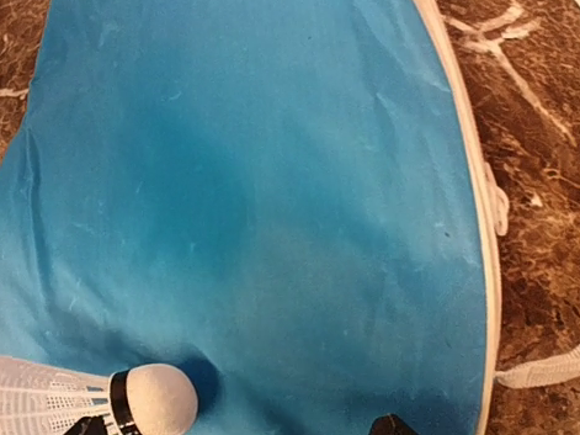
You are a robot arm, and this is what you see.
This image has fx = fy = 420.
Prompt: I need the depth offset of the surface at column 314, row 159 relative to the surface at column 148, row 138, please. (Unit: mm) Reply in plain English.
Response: Estimated -21 millimetres.

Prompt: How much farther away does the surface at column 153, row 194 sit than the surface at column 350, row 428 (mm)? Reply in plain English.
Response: Around 33 millimetres, I think.

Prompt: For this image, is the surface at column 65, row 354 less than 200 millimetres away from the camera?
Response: yes

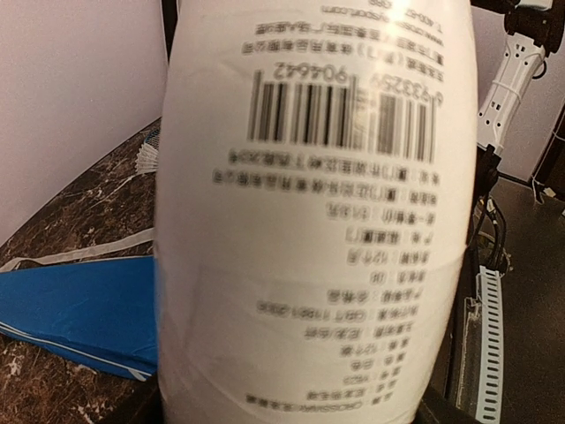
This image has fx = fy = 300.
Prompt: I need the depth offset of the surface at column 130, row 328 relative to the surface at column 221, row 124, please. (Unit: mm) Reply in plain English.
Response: Estimated 256 millimetres.

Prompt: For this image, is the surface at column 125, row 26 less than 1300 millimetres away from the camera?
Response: yes

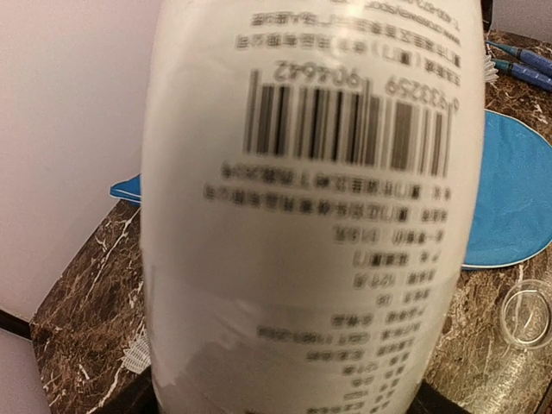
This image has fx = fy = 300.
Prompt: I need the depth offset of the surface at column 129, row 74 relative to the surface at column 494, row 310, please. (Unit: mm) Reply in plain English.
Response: Estimated 294 millimetres.

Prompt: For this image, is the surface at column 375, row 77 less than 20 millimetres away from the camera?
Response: no

